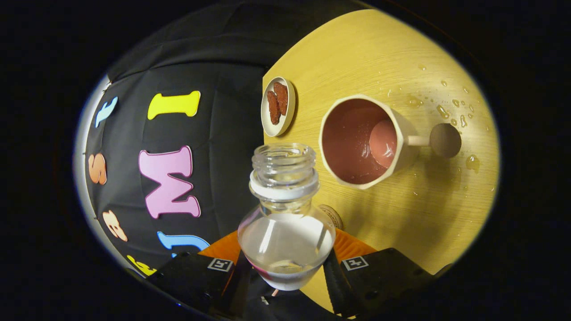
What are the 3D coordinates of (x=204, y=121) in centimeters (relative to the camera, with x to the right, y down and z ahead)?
(-40.4, -24.9, 58.4)

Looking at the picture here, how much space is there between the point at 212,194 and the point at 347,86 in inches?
26.75

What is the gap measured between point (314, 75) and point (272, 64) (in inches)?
26.70

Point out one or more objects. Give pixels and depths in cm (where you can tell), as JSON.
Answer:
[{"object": "bottle", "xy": [285, 223], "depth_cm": 8.2}, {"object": "pale yellow wood-grain table", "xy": [370, 53]}, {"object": "cup", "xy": [362, 141], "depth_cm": 16.1}, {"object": "cream dish", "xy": [278, 107], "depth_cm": 41.2}]

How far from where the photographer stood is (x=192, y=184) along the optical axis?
1.835 feet

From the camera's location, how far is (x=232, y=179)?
0.646m

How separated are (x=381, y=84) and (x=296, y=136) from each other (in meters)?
0.261

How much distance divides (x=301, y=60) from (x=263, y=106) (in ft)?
0.774

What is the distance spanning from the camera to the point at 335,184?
275 millimetres

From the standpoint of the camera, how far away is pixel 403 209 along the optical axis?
0.148 metres

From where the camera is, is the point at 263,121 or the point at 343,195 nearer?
the point at 343,195

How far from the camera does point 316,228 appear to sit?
84mm

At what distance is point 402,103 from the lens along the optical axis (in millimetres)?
133

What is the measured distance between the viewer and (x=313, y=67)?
0.273 meters

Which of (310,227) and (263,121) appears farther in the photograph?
(263,121)

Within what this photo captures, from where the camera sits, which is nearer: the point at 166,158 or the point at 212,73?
the point at 166,158

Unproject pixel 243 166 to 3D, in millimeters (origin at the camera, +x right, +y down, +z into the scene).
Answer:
(-214, -2, 670)

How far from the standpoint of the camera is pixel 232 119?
647 mm
